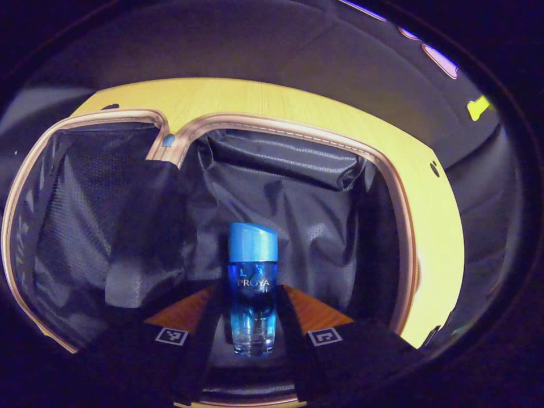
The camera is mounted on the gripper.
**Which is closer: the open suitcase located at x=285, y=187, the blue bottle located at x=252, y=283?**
the blue bottle

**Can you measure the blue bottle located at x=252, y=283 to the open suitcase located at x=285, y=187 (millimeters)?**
about 112 millimeters

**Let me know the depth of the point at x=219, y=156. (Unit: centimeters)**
about 16.3 centimeters

